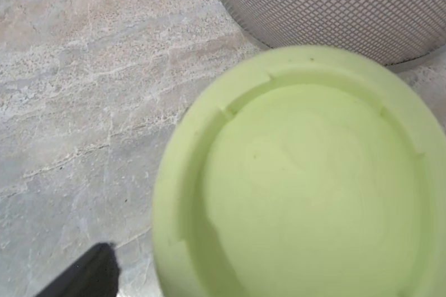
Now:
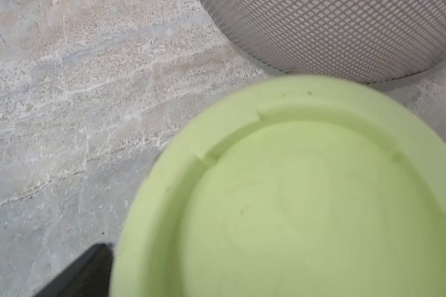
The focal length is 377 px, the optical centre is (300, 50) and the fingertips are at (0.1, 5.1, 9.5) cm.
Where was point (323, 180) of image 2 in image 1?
[320, 127]
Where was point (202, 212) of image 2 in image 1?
[222, 155]
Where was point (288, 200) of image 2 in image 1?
[292, 142]
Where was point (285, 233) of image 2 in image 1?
[290, 172]
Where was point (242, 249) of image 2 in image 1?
[255, 179]
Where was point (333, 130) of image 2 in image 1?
[330, 91]
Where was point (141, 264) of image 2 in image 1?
[176, 190]
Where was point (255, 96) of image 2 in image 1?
[266, 61]
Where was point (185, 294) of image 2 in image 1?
[209, 217]
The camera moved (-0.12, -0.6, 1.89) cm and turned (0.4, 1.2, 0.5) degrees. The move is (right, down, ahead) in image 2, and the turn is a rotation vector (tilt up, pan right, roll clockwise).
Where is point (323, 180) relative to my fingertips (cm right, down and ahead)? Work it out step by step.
Same point in image 1: (320, 127)
Lens distortion: small
With the camera's turn undone = (320, 127) rotated by (-0.4, -1.2, -0.5) degrees = (313, 130)
Shift in y = 130 - 180 = -50 px
Pixels from centre = 130 - 50 = 80 px
Depth = (focal length · move down - pixels from centre · move ahead) / shift = (377 · (-0.6) - 80 · 1.89) / (-50) = (-226.2 - 151.2) / (-50) = -377.4 / (-50) = 7.5 cm
Right of the camera ≈ 0.5 cm
Down from the camera ≈ 2.4 cm
Offset = (right, down, depth) - fingertips = (0.5, 2.4, 7.5) - (0.1, 5.1, 9.5) = (0.4, -2.7, -2.0) cm
Is that point where the fingertips would close? no
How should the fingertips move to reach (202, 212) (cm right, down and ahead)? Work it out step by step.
Same point in image 1: (222, 155)
Lens distortion: small
With the camera's turn undone = (222, 155) rotated by (-0.4, -1.2, -0.5) degrees = (215, 159)
Shift in y = 159 - 212 = -53 px
Pixels from centre = 159 - 50 = 109 px
Depth = (focal length · move down - pixels from centre · move ahead) / shift = (377 · (-0.6) - 109 · 1.89) / (-53) = (-226.2 - 206.01) / (-53) = -432.21 / (-53) = 8.2 cm
Right of the camera ≈ -2.1 cm
Down from the camera ≈ 3.3 cm
Offset = (right, down, depth) - fingertips = (-2.1, 3.3, 8.2) - (0.1, 5.1, 9.5) = (-2.2, -1.8, -1.3) cm
Is that point where the fingertips would close? no
